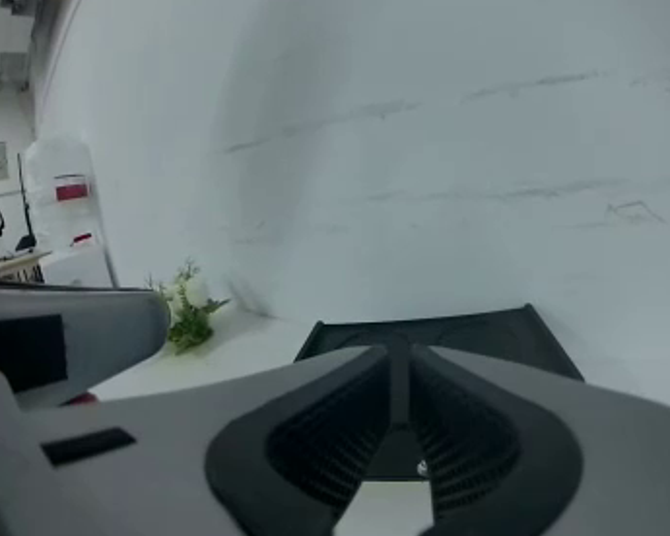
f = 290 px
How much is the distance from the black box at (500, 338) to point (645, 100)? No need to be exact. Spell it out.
Two hundred fifty-six millimetres.
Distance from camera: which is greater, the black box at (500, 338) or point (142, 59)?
Point (142, 59).
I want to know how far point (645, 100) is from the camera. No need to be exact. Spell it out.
One hundred thirty-four millimetres.
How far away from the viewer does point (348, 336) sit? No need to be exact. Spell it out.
Three hundred ten millimetres.
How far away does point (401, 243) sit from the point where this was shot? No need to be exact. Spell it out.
Three hundred twenty-nine millimetres.
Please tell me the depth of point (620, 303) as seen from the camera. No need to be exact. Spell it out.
Two hundred ten millimetres.
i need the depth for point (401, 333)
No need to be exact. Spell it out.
Two hundred ninety-seven millimetres.
